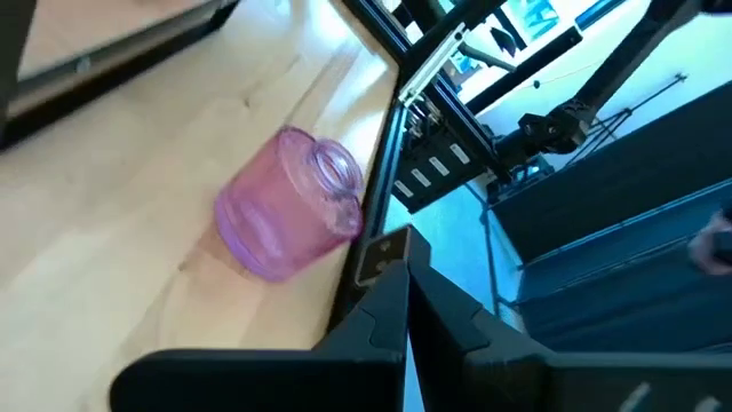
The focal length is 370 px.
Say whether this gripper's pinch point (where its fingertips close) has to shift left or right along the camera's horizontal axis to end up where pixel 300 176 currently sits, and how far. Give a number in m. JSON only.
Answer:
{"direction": "left", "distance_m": 0.045}

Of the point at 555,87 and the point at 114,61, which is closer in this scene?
the point at 114,61

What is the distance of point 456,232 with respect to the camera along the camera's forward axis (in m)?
2.49

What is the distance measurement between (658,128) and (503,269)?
139.1 centimetres

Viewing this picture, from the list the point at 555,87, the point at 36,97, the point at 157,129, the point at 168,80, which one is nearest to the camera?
the point at 36,97

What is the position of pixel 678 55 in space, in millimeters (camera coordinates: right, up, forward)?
(2407, 1198, 2849)

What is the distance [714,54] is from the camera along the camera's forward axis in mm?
2735

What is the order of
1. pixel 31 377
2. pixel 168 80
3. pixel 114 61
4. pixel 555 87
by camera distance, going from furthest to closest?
pixel 555 87
pixel 168 80
pixel 114 61
pixel 31 377

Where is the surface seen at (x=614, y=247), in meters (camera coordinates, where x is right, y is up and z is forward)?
(1.680, -0.261, 2.512)

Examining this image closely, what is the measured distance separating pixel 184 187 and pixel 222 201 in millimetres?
23

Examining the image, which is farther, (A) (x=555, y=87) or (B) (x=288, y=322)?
(A) (x=555, y=87)

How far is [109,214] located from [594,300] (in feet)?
8.76

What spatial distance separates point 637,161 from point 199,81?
3004mm

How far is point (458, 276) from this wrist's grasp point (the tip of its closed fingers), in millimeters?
2199

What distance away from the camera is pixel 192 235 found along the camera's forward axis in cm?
20.2

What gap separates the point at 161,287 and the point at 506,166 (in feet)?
2.08

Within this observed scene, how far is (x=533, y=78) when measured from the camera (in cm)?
278.7

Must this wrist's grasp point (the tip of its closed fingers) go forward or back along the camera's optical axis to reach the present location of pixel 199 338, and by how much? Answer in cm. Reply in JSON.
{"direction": "forward", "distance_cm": 7.0}

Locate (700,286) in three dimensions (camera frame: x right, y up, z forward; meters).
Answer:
(1.729, -0.402, 1.912)

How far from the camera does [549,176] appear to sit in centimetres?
287.7

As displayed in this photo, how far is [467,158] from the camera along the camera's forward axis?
2.202 ft

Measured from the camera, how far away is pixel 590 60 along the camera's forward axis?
2.62 m

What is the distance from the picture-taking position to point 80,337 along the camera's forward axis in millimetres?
147

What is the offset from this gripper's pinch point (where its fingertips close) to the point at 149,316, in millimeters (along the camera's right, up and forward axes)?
(-111, -30, 58)

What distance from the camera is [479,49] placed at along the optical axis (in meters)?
0.84

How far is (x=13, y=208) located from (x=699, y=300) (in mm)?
2559

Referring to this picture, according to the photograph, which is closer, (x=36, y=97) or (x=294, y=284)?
(x=36, y=97)
